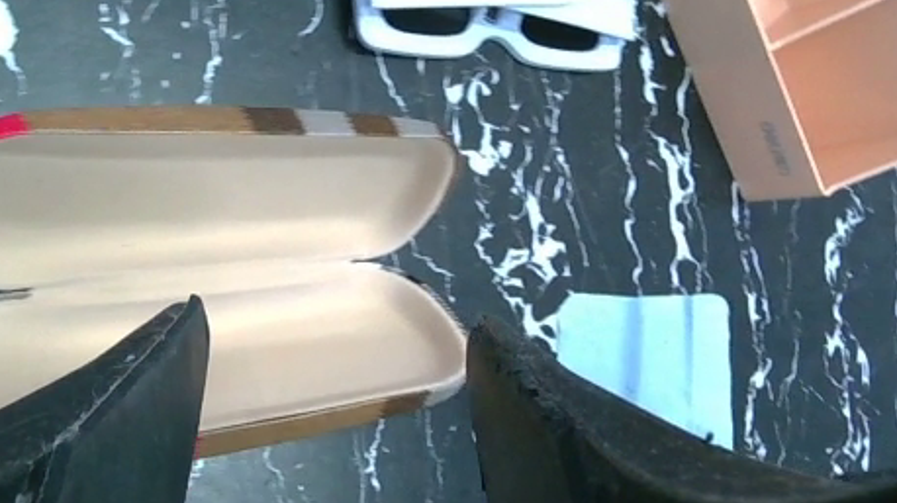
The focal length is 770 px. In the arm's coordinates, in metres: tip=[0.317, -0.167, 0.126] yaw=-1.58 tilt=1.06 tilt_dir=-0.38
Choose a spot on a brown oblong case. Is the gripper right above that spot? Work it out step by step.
Brown oblong case: at (96, 216)
Going straight down, the gripper lands at: (144, 309)
Error right in the image ≈ -0.021 m
Error up in the image ≈ 0.027 m
Image right, in the arm's axes = (cos(yaw), sin(yaw)) = (cos(-1.58), sin(-1.58)) = (-0.009, -1.000)
Image up, in the arm's axes = (-sin(yaw), cos(yaw)) = (1.000, -0.009)
Move = error right × image right + error up × image up = -0.021 × (-0.009, -1.000) + 0.027 × (1.000, -0.009) = (0.027, 0.021) m
Goal = tip + move = (0.317, -0.167) + (0.027, 0.021) = (0.344, -0.146) m
Length of the move = √(0.027² + 0.021²) = 0.034 m
Lined up (within 0.02 m)? 0.034 ≥ 0.02, so no
